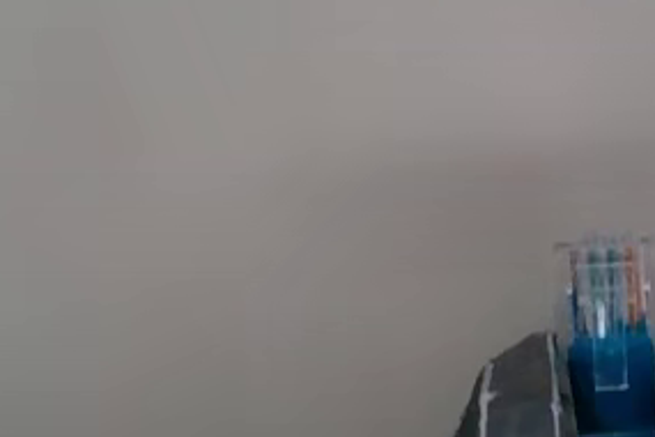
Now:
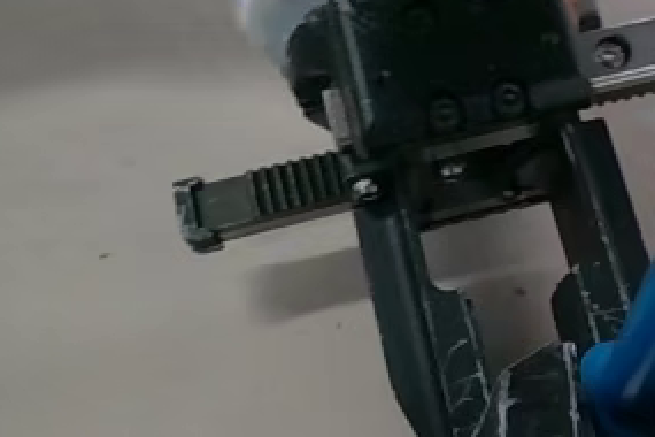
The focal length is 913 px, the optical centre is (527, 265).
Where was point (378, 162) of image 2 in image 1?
moved
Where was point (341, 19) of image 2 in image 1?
out of view
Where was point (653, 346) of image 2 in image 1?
on the gripper
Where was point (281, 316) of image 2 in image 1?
out of view
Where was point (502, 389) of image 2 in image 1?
on the gripper
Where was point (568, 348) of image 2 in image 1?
on the gripper
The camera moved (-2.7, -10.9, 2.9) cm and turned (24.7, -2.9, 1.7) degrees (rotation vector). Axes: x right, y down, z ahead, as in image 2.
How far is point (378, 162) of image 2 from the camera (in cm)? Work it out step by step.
In image 1: it moved, so can't triangulate
Depth by eye ≈ 14.3 cm
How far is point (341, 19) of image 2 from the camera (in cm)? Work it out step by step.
In image 1: out of view, so can't triangulate
Depth by eye ≈ 13.2 cm
